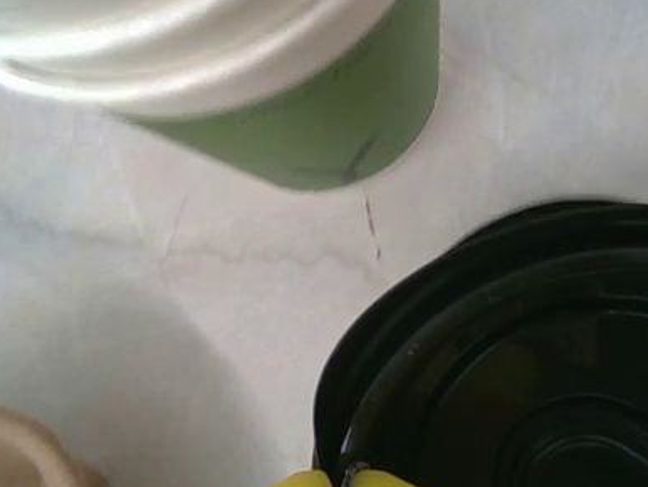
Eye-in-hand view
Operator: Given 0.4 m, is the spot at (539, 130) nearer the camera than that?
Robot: Yes.
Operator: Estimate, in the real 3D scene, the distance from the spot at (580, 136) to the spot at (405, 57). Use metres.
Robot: It's about 0.079 m.
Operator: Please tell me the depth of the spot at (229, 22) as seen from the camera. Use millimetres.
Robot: 80 mm from the camera.
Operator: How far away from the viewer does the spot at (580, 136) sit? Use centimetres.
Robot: It's 18.2 cm away.
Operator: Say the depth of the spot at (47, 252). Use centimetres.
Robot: 22.1 cm, roughly.
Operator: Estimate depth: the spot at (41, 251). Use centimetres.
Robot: Close to 22.2 cm.
